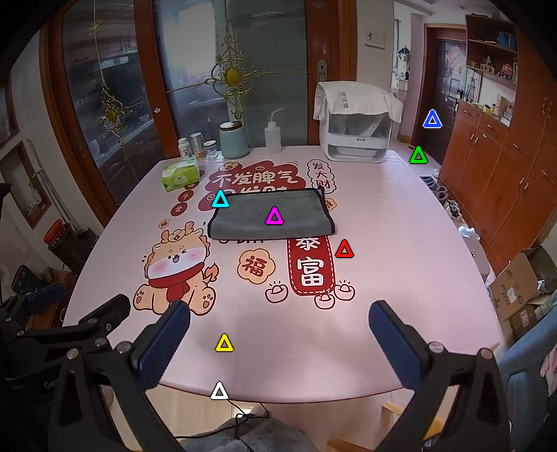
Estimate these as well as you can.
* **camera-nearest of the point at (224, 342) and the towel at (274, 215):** point at (224, 342)
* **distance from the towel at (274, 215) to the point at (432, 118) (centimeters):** 336.7
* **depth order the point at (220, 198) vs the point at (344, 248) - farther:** point at (220, 198)
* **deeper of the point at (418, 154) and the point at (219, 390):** point at (418, 154)
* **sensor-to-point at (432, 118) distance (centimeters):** 220.0
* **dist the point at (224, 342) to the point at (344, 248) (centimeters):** 32.4
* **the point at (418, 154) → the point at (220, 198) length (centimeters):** 318.7
